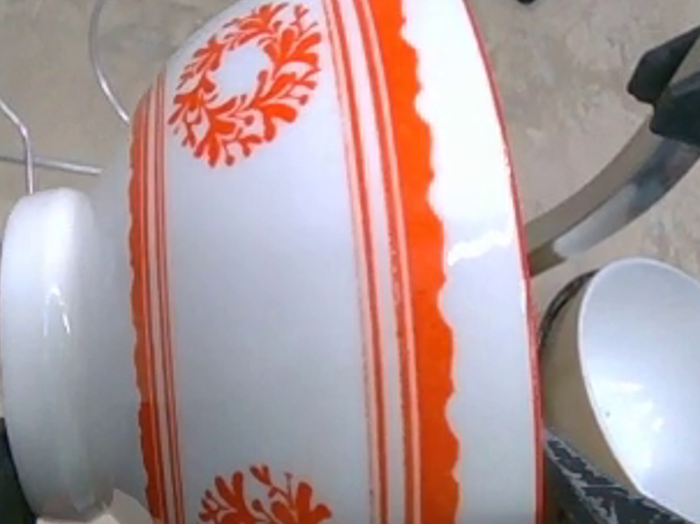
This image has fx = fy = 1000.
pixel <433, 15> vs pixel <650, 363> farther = pixel <650, 363>
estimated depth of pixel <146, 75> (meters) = 0.374
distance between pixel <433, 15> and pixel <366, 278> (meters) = 0.032
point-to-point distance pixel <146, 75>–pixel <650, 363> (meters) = 0.228
